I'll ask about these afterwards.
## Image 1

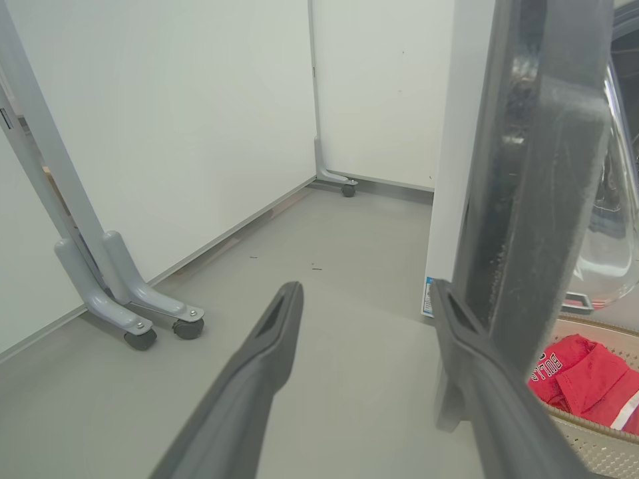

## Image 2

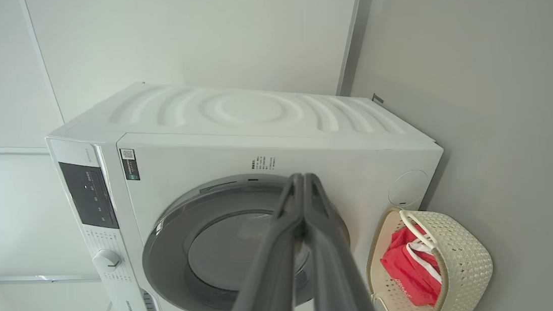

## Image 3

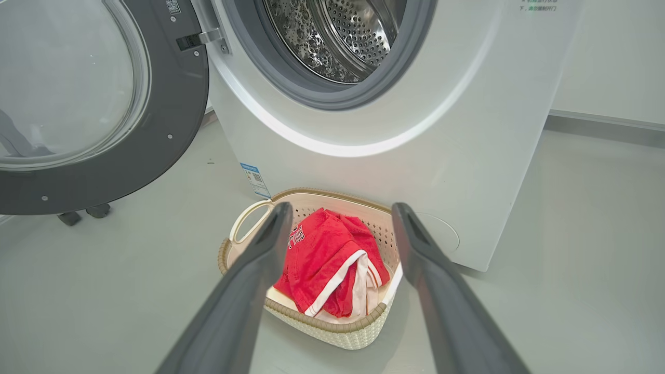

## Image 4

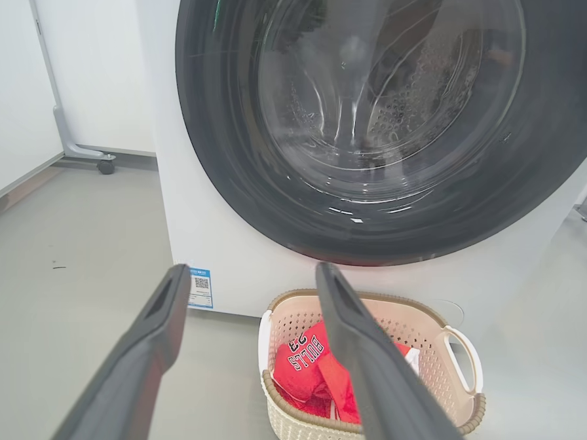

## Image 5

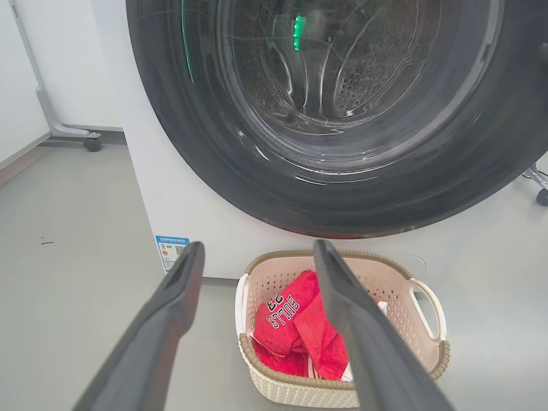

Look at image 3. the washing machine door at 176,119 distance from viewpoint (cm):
44.0
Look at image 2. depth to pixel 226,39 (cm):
85.6
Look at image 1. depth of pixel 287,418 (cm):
52.8
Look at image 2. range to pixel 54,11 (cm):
76.4
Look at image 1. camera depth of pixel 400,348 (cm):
66.8
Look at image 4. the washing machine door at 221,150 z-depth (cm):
41.7
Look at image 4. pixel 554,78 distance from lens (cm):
35.7
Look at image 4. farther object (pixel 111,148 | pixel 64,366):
pixel 111,148
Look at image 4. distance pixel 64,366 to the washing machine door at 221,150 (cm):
40.7
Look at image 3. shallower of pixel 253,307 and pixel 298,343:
pixel 253,307
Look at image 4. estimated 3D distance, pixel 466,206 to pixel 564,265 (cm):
65.6
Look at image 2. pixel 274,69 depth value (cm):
92.3
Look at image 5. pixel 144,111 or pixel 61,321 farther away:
pixel 61,321
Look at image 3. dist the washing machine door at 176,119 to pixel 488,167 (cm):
50.1
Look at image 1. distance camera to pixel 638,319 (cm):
48.2
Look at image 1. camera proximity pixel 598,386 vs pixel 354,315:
pixel 598,386
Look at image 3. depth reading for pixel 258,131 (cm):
51.1
